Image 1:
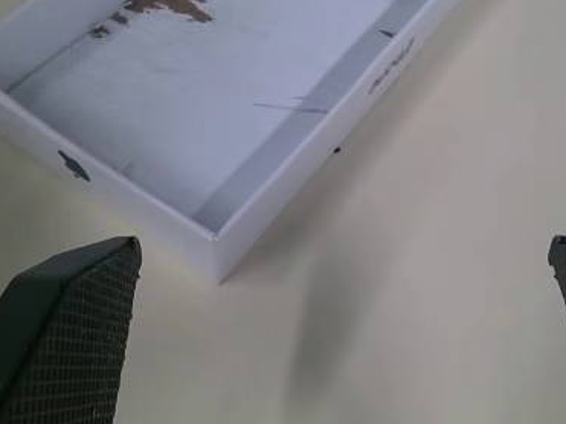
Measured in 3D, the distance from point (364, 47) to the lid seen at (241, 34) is 47 mm.
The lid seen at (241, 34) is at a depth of 229 mm.
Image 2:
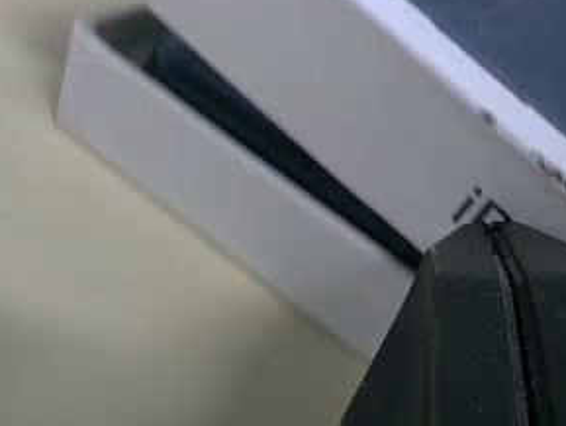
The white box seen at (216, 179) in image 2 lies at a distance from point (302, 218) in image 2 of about 17 mm.
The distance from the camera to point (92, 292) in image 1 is 79 mm.
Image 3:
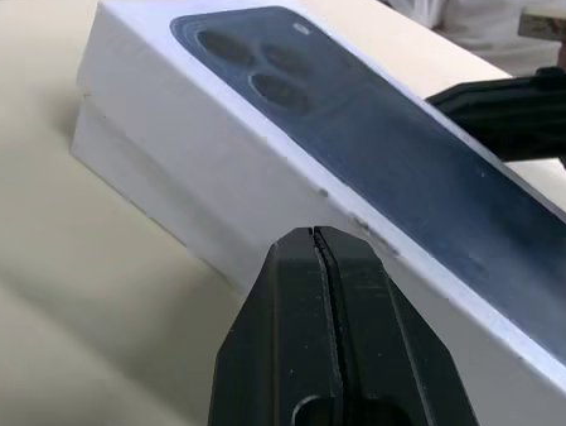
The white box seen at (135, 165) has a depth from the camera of 135 mm.
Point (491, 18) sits 882 mm from the camera.
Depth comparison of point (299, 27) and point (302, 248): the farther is point (299, 27).
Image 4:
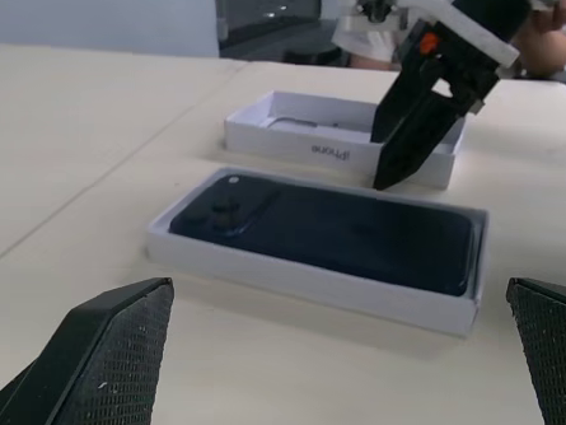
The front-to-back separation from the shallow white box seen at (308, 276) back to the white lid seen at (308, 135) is 138 mm.
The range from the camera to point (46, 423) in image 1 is 65 mm.
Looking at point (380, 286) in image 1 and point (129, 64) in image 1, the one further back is point (129, 64) in image 1.
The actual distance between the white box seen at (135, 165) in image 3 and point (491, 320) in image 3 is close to 96 mm.
